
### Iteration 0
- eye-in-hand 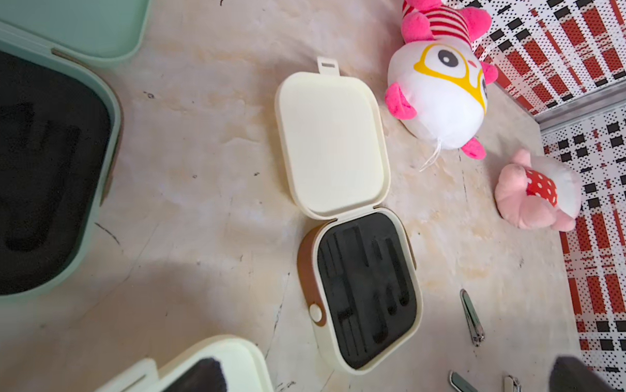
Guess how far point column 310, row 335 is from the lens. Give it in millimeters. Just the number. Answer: 254

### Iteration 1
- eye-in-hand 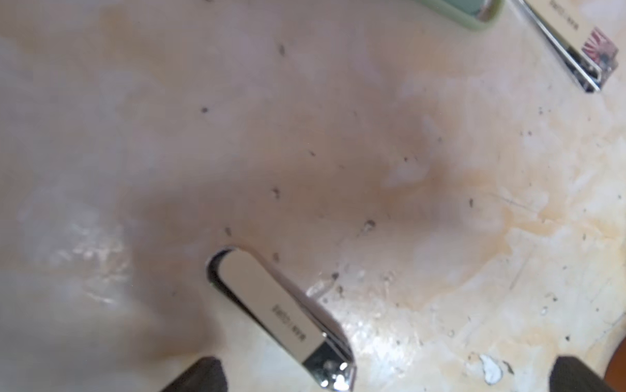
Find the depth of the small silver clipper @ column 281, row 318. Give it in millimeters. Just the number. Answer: 109
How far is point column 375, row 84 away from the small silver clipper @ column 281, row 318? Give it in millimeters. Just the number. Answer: 71
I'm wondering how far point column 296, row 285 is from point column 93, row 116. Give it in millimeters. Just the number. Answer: 67

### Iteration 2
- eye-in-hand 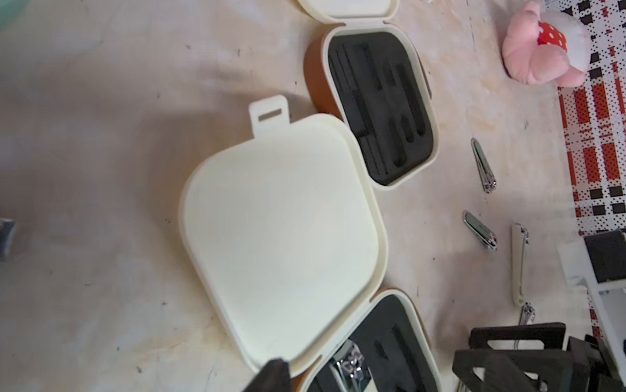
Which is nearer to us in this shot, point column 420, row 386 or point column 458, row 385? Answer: point column 420, row 386

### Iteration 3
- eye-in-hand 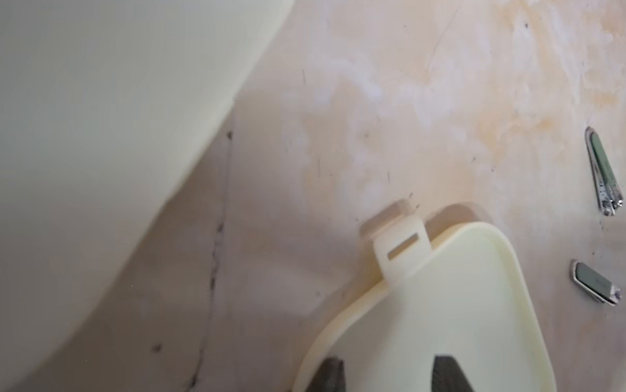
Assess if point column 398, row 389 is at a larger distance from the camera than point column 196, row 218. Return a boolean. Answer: true
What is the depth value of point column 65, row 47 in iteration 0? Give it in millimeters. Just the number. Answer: 193
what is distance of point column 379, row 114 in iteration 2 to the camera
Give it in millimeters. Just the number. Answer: 239
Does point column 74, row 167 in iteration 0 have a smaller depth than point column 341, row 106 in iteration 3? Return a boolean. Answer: false
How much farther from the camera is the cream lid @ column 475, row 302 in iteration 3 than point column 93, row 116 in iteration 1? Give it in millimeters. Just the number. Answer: 36
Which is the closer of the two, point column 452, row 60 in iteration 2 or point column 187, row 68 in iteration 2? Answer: point column 187, row 68 in iteration 2
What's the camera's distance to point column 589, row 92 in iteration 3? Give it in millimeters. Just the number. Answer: 190
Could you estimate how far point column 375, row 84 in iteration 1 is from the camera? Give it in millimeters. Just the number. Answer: 102
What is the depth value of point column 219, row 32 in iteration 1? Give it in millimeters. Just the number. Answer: 94
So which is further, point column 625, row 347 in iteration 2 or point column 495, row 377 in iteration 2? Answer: point column 625, row 347 in iteration 2
